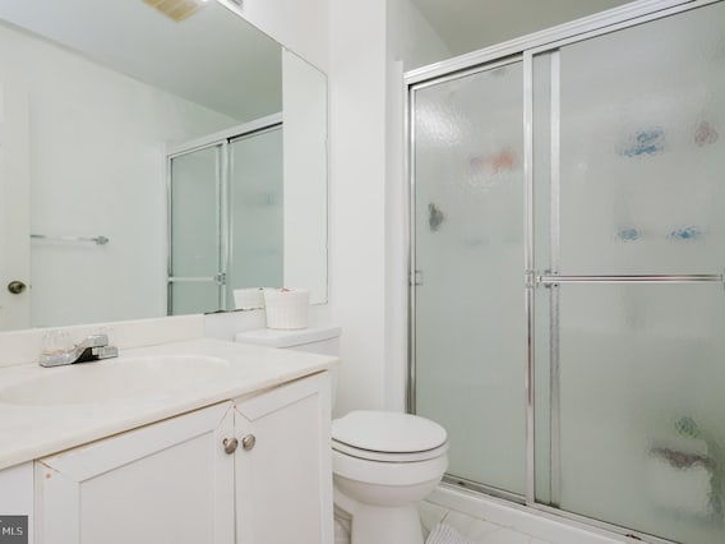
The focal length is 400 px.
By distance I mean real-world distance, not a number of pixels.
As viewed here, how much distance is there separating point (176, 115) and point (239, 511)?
1195 millimetres

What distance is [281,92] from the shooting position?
1760mm

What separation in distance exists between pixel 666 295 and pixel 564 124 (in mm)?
713

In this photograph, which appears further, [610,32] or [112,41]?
[610,32]

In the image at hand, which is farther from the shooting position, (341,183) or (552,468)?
(341,183)

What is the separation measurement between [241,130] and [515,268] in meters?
1.23

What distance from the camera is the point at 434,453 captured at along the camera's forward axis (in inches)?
49.7

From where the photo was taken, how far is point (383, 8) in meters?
1.84

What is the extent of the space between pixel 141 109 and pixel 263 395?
97cm

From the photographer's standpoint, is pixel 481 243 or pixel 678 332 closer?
pixel 678 332

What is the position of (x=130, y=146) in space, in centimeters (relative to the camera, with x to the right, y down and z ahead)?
(-70, -38, 119)

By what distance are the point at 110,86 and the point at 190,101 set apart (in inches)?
10.6

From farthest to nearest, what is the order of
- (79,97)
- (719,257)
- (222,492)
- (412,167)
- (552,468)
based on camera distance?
(412,167)
(552,468)
(719,257)
(79,97)
(222,492)

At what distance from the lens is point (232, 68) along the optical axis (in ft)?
4.95

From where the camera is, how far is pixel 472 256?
1775 mm

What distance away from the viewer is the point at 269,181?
69.3 inches

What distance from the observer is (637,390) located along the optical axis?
146cm

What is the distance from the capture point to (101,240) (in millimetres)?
1129

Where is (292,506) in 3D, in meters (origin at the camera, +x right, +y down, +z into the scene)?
(-0.16, 0.54, 0.92)

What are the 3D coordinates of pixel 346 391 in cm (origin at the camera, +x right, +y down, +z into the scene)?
(-8, 57, 193)

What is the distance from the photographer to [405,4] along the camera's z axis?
1996 mm

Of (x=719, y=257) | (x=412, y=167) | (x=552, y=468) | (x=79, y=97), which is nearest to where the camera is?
(x=79, y=97)

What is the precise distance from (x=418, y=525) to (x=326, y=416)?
64 cm
